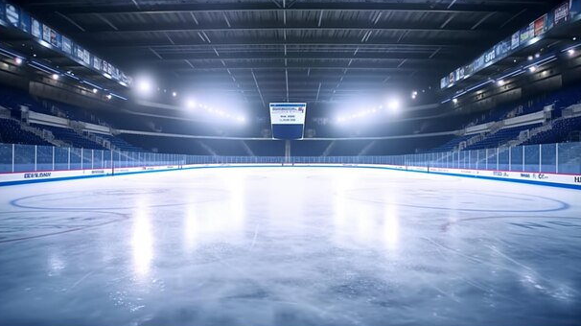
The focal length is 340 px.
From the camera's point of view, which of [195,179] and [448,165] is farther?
[448,165]

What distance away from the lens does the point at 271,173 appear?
1261 inches

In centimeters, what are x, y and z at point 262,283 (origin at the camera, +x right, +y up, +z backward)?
(-29, -123, -344)

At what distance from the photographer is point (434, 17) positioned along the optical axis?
15.7 m

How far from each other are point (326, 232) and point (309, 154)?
169ft

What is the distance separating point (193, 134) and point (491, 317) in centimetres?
5171

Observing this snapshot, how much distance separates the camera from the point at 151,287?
10.9ft

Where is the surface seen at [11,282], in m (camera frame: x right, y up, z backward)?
(-2.88, -1.23, -3.47)

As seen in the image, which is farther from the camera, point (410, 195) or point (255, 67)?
point (255, 67)

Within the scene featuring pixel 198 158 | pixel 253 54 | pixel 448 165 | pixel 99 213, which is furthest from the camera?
pixel 198 158

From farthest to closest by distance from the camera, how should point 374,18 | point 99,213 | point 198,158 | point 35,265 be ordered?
point 198,158 → point 374,18 → point 99,213 → point 35,265

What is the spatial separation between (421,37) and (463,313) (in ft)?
60.2

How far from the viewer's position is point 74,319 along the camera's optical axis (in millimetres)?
2651

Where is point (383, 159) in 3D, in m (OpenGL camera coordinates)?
(12.06, 0.44, -43.72)

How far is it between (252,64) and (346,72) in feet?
25.0

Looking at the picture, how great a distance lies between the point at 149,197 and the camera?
1099 centimetres

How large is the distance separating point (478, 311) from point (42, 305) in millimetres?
3732

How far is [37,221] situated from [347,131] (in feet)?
171

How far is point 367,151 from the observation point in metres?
53.6

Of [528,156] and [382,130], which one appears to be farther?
[382,130]

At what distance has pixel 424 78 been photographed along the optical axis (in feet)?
85.8

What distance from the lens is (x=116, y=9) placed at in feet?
46.7

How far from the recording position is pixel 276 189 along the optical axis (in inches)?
562
